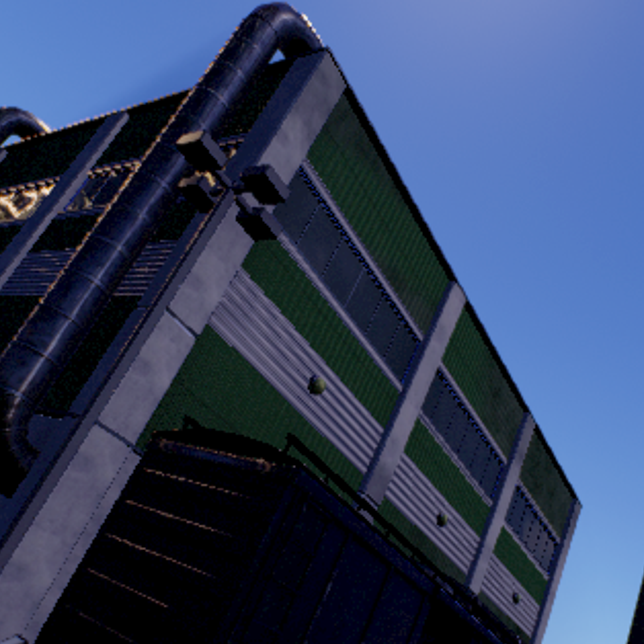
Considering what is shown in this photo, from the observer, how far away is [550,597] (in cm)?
2849

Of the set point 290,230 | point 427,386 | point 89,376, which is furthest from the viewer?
point 427,386

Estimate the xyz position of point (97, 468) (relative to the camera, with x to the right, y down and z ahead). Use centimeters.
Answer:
(-393, 260, 1141)

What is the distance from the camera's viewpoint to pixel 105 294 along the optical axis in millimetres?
12631

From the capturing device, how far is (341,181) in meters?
16.7

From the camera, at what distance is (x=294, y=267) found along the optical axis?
50.7 ft

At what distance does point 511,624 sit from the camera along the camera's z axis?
25.8m

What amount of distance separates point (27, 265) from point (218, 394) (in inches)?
306

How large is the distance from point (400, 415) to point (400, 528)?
3586 millimetres

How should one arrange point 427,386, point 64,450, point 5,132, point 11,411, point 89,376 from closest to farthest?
point 64,450
point 11,411
point 89,376
point 427,386
point 5,132

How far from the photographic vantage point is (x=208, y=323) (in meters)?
13.5

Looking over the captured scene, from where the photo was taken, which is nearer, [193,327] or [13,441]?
[13,441]

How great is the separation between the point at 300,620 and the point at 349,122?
12.4 m

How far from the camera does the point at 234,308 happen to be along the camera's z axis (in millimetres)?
14089

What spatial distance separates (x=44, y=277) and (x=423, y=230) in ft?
34.1

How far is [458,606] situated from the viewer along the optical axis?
36.2 feet

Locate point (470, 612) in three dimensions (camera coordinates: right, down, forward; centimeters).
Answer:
(279, 544, 1165)

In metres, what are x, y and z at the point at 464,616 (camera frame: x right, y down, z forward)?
(2.58, 5.33, 11.24)

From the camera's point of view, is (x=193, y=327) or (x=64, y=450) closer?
(x=64, y=450)

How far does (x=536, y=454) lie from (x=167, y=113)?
62.6 ft

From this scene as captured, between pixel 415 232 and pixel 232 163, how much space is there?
6513 millimetres

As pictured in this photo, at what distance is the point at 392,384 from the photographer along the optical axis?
18.7 meters

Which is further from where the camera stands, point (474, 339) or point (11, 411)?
point (474, 339)
